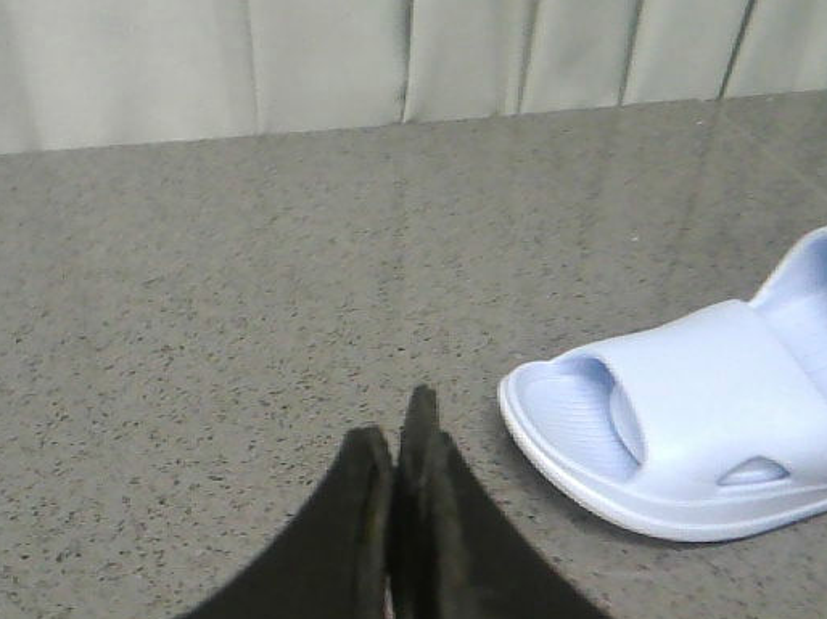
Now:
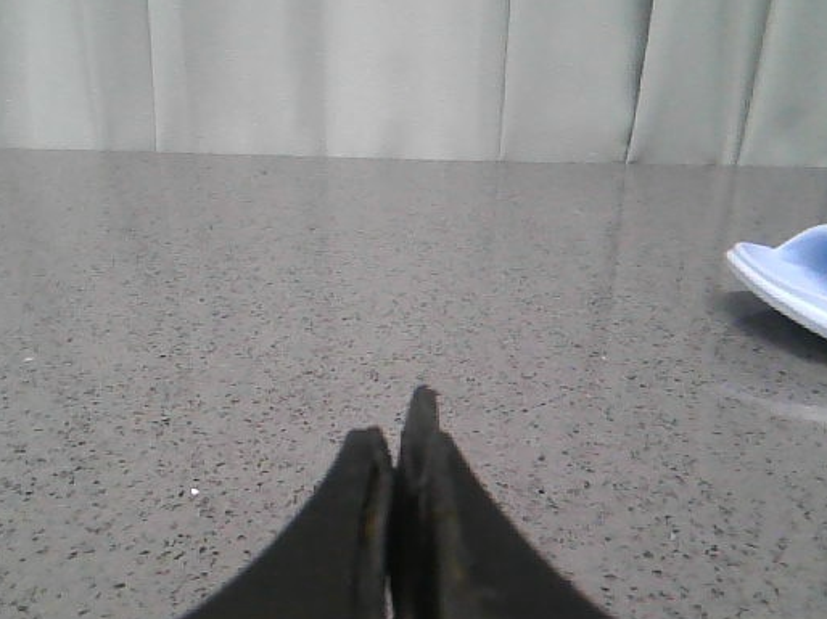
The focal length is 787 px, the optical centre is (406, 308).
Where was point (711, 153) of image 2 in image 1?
[493, 103]
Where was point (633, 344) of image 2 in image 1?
hidden
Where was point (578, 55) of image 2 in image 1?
[334, 11]
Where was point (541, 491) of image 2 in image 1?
out of view
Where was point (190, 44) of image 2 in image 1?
out of view
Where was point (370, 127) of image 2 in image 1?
[92, 111]
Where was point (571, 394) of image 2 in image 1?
out of view
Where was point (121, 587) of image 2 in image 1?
out of view
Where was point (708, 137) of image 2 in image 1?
[488, 89]
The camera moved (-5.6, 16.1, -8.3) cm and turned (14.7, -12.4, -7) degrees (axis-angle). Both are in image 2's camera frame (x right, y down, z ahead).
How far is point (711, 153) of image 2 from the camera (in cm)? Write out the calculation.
In image 1: (493, 103)
Lens distortion: small
Without the rotation = (493, 103) rotated by (-14.7, 12.4, 7) degrees = (680, 328)
Parallax in y = 328 − 153 = 175 px
Pixels from centre = 328 − 308 = 20 px
Depth = (focal length × move down − pixels from centre × move ahead) / parallax = (787 × 16.1 − 20 × (-8.3)) / 175 = (12670.7 − (-166)) / 175 = 12836.7 / 175 = 73.4 cm
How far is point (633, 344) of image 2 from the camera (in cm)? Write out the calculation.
In image 1: hidden, so can't triangulate
Depth ≈ 37.2 cm
